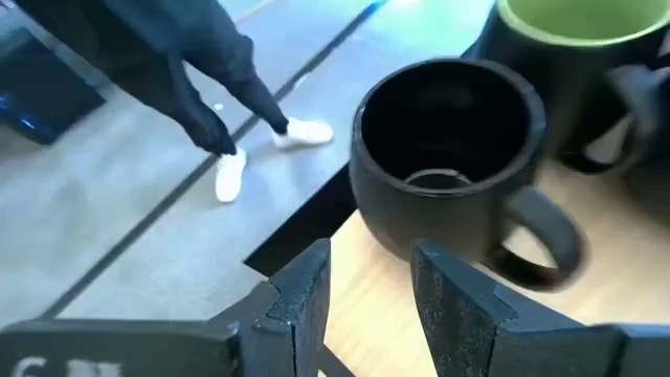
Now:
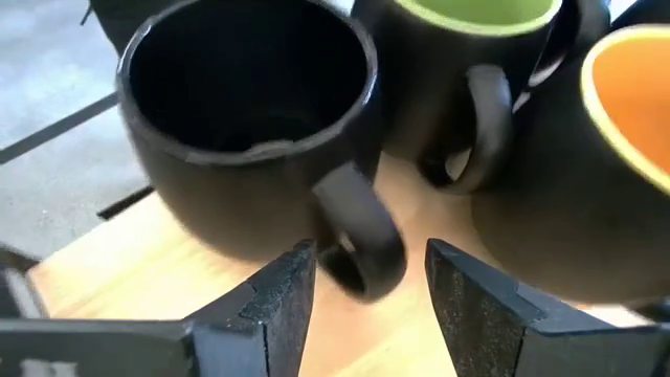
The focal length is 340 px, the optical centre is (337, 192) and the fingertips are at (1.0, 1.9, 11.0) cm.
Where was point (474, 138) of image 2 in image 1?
[626, 126]
